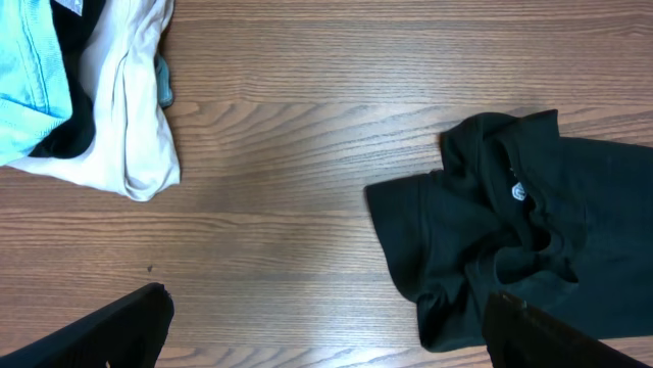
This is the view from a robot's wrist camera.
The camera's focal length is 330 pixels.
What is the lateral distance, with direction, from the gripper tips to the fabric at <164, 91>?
Roughly 17 cm to the left for the fabric at <164, 91>.
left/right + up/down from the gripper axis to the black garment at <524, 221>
To center the black garment at <524, 221> on the tool axis, the gripper moves 22 cm to the right and 12 cm down.
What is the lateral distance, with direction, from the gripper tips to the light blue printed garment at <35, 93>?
Roughly 22 cm to the left for the light blue printed garment at <35, 93>.
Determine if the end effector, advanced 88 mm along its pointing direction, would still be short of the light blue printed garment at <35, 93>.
yes
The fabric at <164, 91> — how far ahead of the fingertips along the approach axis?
I'd say 28 cm.
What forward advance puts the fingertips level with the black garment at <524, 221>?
Around 23 cm to go.
